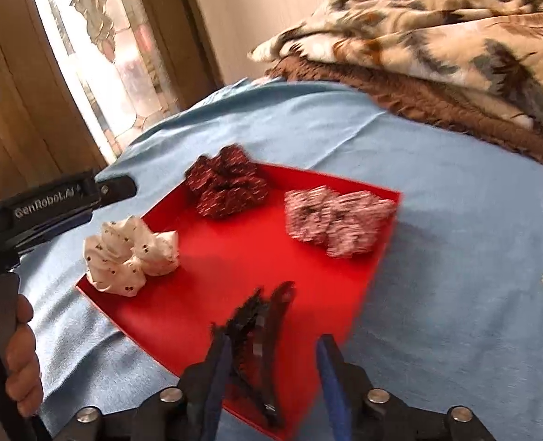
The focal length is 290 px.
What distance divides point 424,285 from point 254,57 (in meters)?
0.865

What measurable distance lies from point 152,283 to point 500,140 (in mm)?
564

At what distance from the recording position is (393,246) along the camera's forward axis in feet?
0.822

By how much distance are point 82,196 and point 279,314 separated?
14.2 cm

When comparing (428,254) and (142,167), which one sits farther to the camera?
(142,167)

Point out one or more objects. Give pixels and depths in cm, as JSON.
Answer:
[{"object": "red tray", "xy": [231, 266], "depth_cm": 25.5}, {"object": "white spotted scrunchie", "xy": [131, 255], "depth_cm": 23.8}, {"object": "dark red dotted scrunchie", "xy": [226, 187], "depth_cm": 31.5}]

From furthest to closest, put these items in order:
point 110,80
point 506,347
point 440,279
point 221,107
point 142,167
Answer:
point 110,80 → point 221,107 → point 142,167 → point 440,279 → point 506,347

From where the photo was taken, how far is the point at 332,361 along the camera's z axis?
0.086m

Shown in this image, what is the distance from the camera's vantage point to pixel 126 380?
0.601 feet

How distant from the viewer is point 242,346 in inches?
6.39

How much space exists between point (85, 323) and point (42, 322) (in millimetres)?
104

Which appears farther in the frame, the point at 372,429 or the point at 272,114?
the point at 272,114

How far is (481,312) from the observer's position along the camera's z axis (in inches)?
6.94

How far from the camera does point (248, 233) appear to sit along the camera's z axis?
0.939 feet

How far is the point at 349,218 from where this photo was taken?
0.237 meters

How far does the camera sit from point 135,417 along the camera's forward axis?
0.180ft

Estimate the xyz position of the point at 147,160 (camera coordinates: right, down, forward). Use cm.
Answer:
(-24.2, -12.5, 51.9)

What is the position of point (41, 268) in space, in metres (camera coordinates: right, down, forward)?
(-0.369, 0.059, 0.344)
